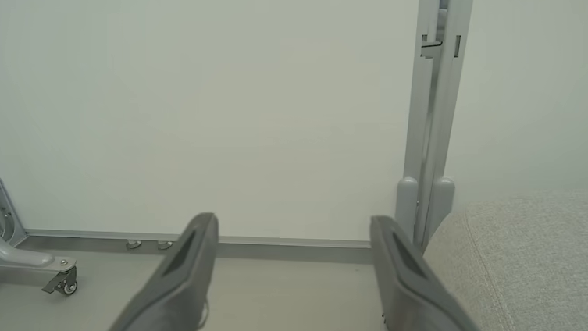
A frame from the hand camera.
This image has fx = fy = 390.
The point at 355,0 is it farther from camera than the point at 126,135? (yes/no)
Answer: No.
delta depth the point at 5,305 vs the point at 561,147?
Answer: 108 mm.
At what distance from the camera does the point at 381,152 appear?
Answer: 755 mm.
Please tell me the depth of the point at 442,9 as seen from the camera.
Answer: 649 mm.
